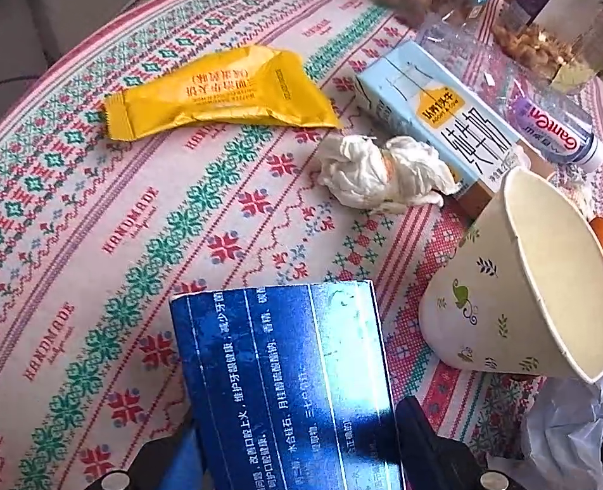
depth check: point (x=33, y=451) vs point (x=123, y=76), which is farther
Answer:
point (x=123, y=76)
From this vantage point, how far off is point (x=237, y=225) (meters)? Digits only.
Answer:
0.189
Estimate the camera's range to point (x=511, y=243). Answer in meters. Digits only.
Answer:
0.120
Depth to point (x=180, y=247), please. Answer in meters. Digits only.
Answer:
0.180
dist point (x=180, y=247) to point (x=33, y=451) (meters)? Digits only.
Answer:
0.119
